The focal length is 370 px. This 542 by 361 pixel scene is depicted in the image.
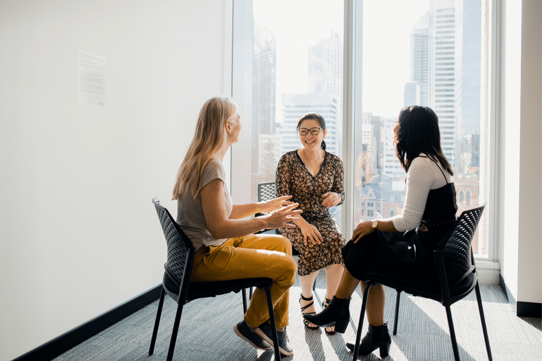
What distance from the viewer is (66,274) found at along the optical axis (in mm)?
2039

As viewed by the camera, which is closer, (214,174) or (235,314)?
(214,174)

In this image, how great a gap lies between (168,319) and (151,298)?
0.40m

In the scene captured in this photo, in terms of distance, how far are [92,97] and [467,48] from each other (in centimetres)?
319

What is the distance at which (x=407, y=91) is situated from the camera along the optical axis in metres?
3.51

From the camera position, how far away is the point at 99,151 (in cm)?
223

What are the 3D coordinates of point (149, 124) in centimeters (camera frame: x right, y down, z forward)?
(-90, -42, 272)

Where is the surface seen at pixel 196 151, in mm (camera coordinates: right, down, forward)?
(-357, -139, 1758)

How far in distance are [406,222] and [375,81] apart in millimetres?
2203

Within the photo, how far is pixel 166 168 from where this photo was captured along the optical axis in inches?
117

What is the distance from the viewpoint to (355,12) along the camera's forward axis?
11.9 feet

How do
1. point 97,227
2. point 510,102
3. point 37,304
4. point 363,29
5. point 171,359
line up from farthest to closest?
point 363,29 > point 510,102 > point 97,227 > point 37,304 > point 171,359

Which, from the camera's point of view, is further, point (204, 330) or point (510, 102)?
point (510, 102)

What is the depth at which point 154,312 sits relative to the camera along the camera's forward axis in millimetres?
2629

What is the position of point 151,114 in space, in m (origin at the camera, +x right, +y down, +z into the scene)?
(-0.89, -0.49, 2.74)

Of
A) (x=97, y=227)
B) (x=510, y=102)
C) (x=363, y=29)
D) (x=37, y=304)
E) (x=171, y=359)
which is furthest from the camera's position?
(x=363, y=29)

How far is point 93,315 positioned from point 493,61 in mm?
3759

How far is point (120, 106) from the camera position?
2414 millimetres

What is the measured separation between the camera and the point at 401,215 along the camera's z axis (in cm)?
181

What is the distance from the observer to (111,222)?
2.37 meters

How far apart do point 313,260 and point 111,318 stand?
4.47 feet

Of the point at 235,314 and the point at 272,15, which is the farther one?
the point at 272,15

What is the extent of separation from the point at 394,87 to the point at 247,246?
237 centimetres
